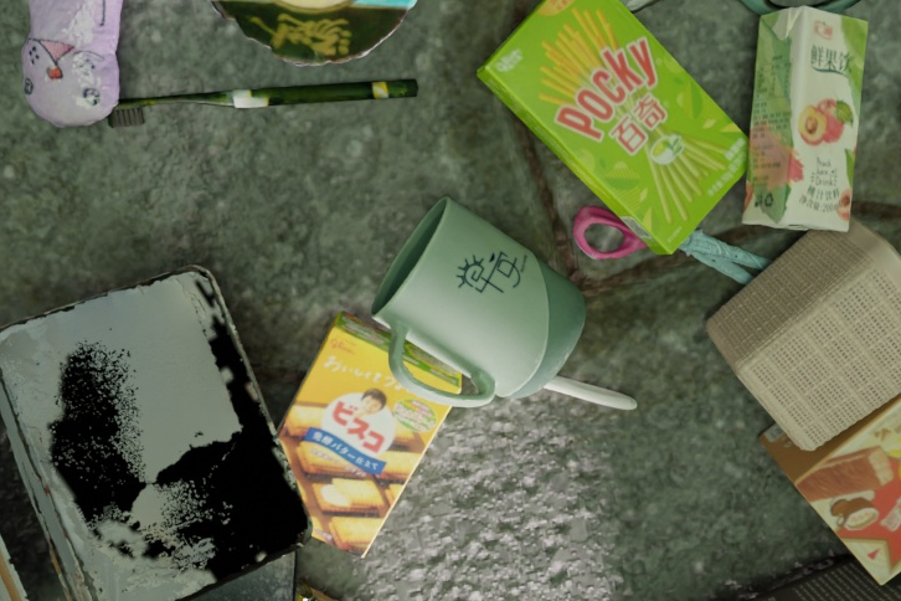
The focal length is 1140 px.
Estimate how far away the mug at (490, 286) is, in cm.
66.7
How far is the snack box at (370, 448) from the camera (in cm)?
71.2
